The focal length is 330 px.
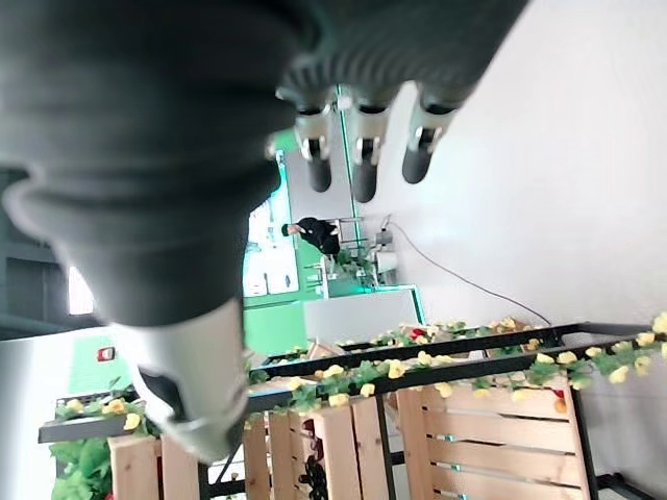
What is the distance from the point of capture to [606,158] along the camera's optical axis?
0.953 metres

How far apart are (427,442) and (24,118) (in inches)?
44.65

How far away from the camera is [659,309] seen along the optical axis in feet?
2.748

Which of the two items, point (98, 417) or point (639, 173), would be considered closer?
point (98, 417)

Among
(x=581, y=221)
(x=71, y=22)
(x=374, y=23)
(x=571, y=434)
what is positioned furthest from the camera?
(x=581, y=221)

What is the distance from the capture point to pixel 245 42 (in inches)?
1.93

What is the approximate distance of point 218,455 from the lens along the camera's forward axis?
97 mm

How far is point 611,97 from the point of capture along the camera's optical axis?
918 millimetres

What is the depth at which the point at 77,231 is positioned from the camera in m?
0.056

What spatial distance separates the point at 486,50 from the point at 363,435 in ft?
2.169

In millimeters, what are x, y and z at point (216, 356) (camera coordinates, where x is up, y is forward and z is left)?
(-21, 77, 24)

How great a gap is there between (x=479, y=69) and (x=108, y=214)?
0.091 metres

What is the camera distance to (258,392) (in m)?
0.766

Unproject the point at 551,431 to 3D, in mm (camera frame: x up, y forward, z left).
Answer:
(-401, 791, -563)

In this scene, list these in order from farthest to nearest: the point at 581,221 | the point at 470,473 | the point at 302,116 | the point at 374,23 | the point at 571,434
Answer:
the point at 581,221 → the point at 470,473 → the point at 571,434 → the point at 302,116 → the point at 374,23

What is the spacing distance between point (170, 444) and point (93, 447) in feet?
0.611

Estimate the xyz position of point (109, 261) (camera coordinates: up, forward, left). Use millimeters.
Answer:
(1, 59, 37)

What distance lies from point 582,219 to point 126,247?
4.396 ft

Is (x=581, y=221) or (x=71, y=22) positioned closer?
(x=71, y=22)

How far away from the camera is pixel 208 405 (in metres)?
0.083

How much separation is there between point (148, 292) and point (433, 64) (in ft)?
0.266

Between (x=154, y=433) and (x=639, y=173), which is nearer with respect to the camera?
(x=154, y=433)

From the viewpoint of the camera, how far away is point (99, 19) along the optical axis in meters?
0.041
